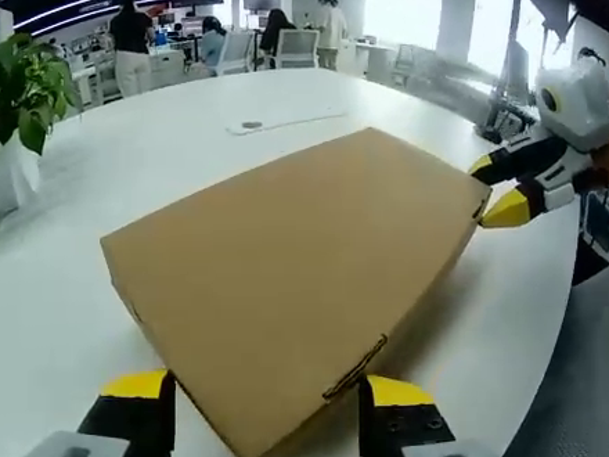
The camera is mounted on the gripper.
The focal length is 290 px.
Find out if the surface at (270, 373) is farther than 4.9 in from the camera
no

I want to know how far the surface at (468, 154) is from the camera. [inches] No need to be exact. Use a full sentence.
The surface at (468, 154) is at a depth of 22 in.

Which is the closer of the two, the surface at (324, 243) or the surface at (276, 380)? Use a full sentence.
Between the surface at (324, 243) and the surface at (276, 380), the one more in the foreground is the surface at (276, 380).

The surface at (327, 150) is how far from the camera? [inches] No need to be exact. Use a full sentence.
In this image, the depth of the surface at (327, 150) is roughly 9 in.

Could you estimate how far the surface at (289, 176) is from the camera? [inches] No need to be exact. Use a full sentence.
From the viewpoint of this photo, the surface at (289, 176) is 8 in away.

Camera distance of the surface at (165, 323)? [inches] No need to be exact. Use a full sentence.
From the viewpoint of this photo, the surface at (165, 323) is 4 in away.

